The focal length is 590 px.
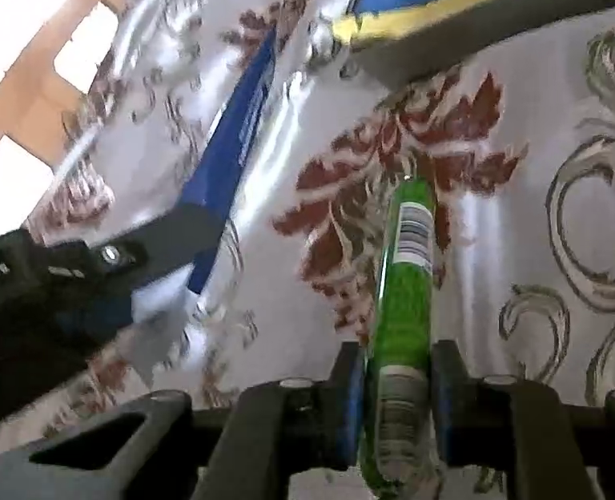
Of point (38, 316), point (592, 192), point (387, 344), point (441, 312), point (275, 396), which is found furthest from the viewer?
point (441, 312)

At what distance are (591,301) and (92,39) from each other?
77.3 centimetres

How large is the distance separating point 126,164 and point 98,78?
0.227 metres

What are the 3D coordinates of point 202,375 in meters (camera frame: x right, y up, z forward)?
(-0.056, -0.066, 0.307)

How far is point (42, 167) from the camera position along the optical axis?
70.4 centimetres

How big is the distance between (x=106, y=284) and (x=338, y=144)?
0.683 ft

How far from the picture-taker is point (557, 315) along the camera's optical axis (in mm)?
195

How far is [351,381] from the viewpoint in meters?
0.108

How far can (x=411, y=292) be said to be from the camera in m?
0.140

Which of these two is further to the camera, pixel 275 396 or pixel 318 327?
pixel 318 327

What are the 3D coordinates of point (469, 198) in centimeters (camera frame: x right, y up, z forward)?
(7.0, 2.2, 25.0)

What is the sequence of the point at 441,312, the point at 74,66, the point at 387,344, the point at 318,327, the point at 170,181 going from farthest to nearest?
1. the point at 74,66
2. the point at 170,181
3. the point at 318,327
4. the point at 441,312
5. the point at 387,344

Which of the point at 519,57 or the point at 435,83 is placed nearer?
the point at 519,57

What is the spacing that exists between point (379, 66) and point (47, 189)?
0.459 meters

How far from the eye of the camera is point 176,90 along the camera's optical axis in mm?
516

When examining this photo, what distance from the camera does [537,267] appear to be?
0.211 metres

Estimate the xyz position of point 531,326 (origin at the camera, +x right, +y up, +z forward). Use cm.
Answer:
(7.9, -2.8, 20.1)

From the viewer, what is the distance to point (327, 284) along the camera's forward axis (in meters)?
0.297

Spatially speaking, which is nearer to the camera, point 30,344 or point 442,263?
point 30,344

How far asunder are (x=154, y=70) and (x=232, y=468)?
0.535 metres

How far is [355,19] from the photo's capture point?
1.172 ft

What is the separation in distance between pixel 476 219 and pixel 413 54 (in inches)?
4.74

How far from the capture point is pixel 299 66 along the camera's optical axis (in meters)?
0.409
